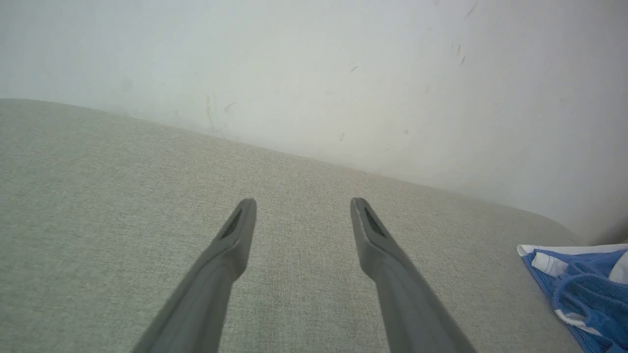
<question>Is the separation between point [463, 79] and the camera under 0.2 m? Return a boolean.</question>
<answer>false</answer>
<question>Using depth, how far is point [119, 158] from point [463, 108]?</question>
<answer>Close to 0.557 m.</answer>
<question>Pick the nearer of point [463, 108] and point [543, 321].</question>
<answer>Looks like point [543, 321].</answer>
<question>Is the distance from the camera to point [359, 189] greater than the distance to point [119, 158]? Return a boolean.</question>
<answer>true</answer>
